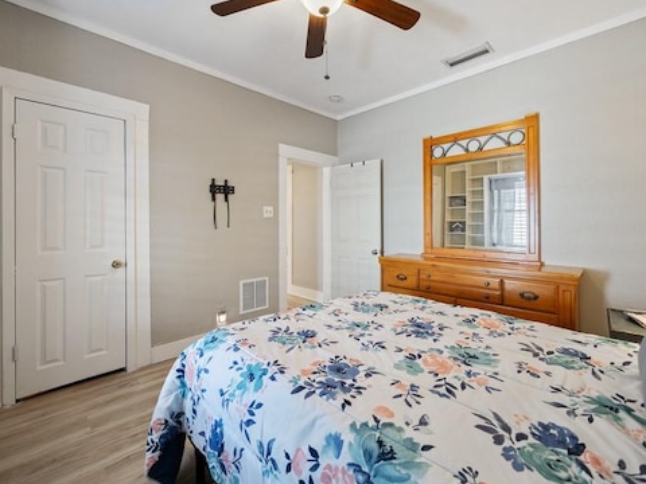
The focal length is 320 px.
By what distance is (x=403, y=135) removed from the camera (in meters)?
3.53

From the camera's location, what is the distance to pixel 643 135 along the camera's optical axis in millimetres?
2137

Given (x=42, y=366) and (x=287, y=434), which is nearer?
(x=287, y=434)

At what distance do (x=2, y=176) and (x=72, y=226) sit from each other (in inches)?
18.9

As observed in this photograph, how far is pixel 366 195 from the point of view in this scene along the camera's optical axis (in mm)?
3837

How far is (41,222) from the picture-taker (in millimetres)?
2264

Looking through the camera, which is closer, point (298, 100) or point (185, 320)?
point (185, 320)

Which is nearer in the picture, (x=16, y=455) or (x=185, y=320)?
(x=16, y=455)

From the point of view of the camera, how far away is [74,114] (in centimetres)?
235

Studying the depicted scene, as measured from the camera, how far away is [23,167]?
217 centimetres

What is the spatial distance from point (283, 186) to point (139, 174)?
1471 millimetres

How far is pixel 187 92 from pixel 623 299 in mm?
3934

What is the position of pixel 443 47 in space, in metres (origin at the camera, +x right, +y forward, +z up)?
(1.02, 2.56, 1.64)

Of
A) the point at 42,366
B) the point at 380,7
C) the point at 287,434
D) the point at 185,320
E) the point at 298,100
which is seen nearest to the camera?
the point at 287,434

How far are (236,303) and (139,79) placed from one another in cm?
221

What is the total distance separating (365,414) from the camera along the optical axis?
0.90m

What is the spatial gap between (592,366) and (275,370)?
3.79 feet

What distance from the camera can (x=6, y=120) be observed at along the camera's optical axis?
6.88 feet

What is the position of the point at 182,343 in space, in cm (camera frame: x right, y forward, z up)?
(-128, 298, -92)

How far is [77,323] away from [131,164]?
4.17 ft

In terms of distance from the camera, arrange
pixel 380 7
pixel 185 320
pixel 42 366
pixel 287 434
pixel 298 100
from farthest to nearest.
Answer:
pixel 298 100 > pixel 185 320 > pixel 42 366 > pixel 380 7 > pixel 287 434

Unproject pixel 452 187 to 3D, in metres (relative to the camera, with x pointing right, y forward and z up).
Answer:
(1.32, 3.14, 0.56)

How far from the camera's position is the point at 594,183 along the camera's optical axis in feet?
7.73
